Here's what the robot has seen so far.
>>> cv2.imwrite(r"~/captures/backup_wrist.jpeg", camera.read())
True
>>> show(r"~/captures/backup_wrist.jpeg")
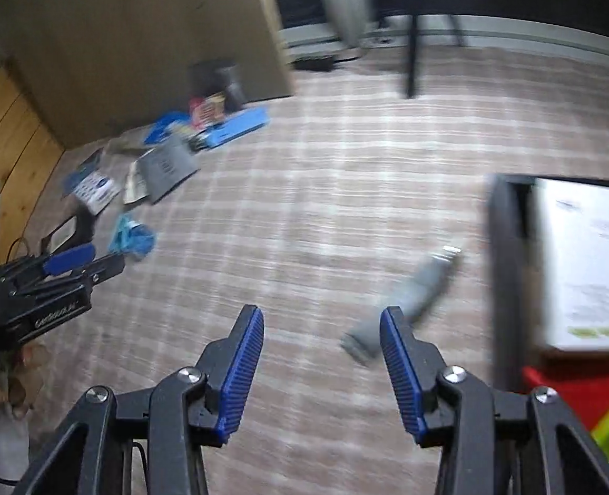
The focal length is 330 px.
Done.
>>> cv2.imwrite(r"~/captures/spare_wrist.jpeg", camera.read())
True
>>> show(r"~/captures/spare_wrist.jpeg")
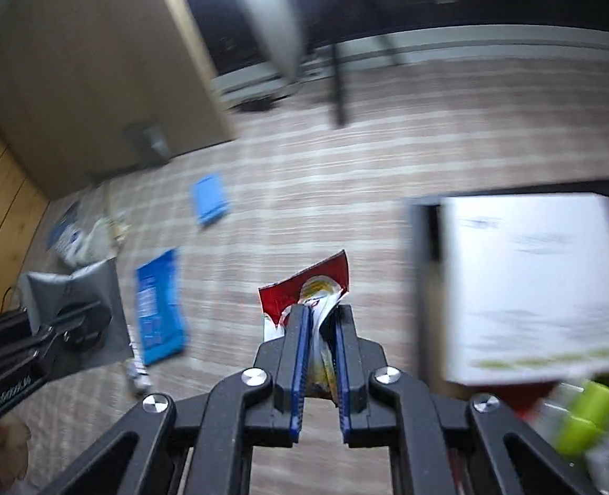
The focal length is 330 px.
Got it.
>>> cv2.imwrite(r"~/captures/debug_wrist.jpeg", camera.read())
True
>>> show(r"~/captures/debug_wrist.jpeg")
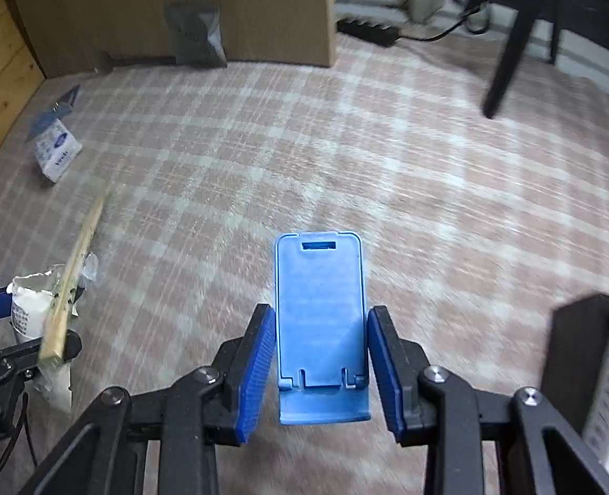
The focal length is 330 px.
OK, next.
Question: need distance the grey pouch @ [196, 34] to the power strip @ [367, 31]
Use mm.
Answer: 173

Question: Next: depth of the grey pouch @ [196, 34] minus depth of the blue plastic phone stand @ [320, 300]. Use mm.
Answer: 141

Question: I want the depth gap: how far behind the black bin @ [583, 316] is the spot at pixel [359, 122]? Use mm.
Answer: 109

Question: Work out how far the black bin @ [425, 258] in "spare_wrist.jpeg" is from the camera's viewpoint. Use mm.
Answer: 201

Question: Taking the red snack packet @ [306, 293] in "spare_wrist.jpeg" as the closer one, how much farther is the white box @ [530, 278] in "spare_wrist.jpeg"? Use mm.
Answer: 24

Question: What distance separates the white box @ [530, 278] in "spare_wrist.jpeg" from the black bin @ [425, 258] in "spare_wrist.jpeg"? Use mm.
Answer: 71

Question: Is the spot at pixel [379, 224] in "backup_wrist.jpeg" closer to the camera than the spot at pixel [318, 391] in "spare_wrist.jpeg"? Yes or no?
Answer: No

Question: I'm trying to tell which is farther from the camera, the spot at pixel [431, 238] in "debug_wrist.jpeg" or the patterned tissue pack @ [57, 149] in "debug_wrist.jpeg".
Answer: patterned tissue pack @ [57, 149] in "debug_wrist.jpeg"

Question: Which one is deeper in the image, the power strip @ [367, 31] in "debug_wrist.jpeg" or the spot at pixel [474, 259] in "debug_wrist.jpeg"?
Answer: power strip @ [367, 31] in "debug_wrist.jpeg"

